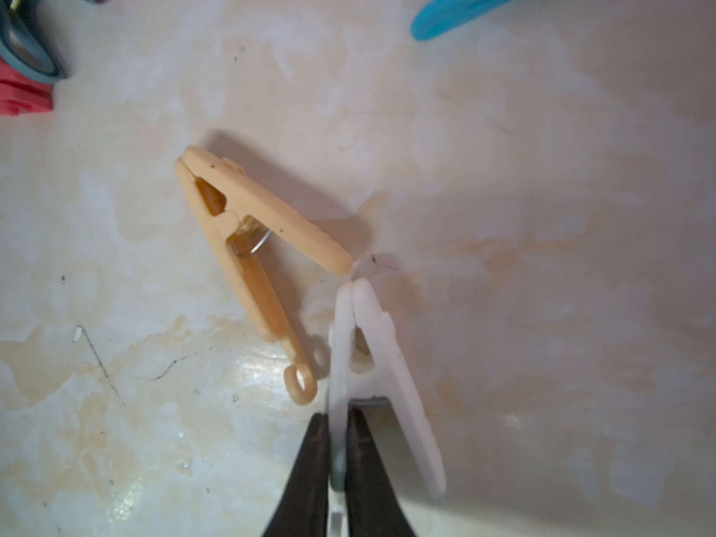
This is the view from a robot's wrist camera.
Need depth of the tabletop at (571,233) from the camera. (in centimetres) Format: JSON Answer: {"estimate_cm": 8.6}
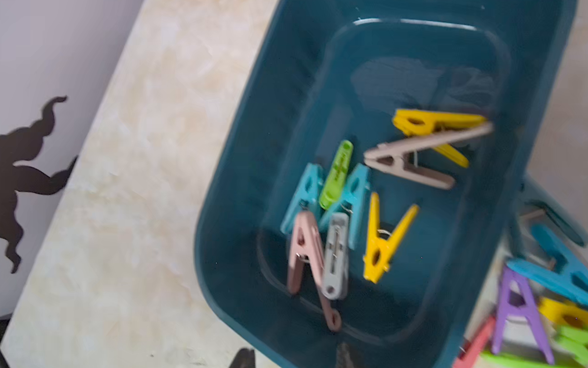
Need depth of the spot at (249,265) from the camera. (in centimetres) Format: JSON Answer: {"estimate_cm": 23.9}
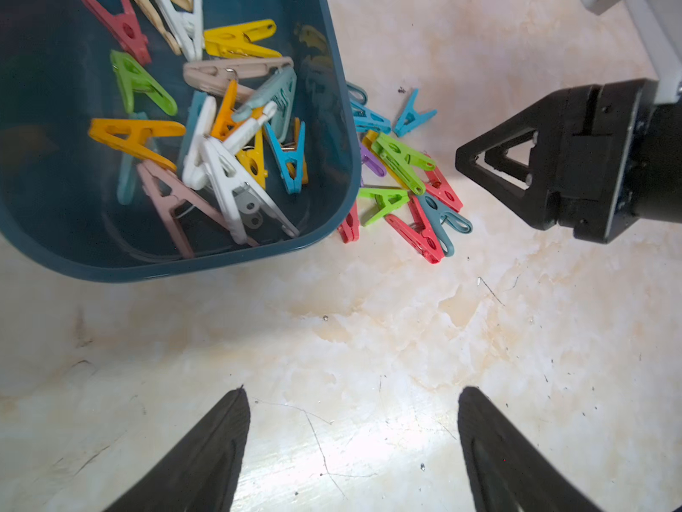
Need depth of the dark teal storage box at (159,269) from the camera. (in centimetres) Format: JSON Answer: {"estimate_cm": 12.6}
